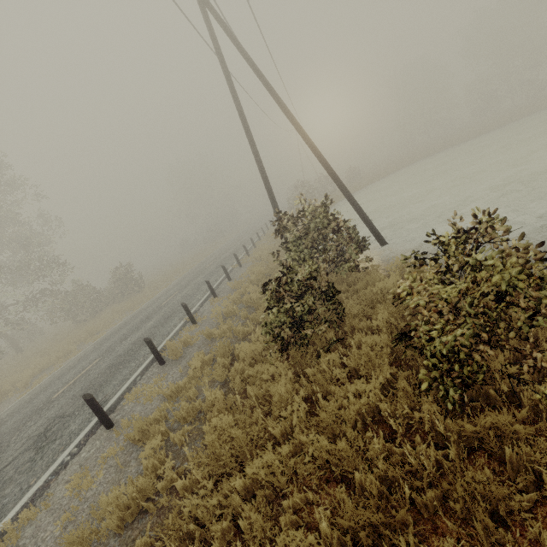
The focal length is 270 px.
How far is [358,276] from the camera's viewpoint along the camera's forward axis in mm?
8367

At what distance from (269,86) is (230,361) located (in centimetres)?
960

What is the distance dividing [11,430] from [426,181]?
1038 inches

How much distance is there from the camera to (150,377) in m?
8.48

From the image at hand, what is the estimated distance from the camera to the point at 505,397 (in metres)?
3.61

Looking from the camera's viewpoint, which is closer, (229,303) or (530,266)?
(530,266)

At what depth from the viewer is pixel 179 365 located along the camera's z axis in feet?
27.7

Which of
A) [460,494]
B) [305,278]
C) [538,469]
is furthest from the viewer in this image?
[305,278]

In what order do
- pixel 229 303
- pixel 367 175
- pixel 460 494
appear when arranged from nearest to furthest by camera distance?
pixel 460 494, pixel 229 303, pixel 367 175

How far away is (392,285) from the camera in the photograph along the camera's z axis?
21.9ft

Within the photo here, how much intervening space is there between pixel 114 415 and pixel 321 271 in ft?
21.7

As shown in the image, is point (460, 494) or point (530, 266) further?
point (530, 266)

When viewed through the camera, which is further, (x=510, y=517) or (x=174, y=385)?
(x=174, y=385)

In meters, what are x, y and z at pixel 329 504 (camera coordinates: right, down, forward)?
(0.69, 2.84, 3.36)

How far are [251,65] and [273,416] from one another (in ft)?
36.9

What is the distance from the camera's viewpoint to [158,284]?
26.5 meters

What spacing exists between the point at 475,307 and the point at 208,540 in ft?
14.7

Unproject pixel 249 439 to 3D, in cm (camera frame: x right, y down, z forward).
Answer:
(-37, 263, 432)

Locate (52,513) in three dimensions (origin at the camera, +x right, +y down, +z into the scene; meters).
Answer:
(-4.00, 4.34, 4.95)

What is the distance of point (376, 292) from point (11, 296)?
2461 centimetres

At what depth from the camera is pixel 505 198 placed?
10.8 meters
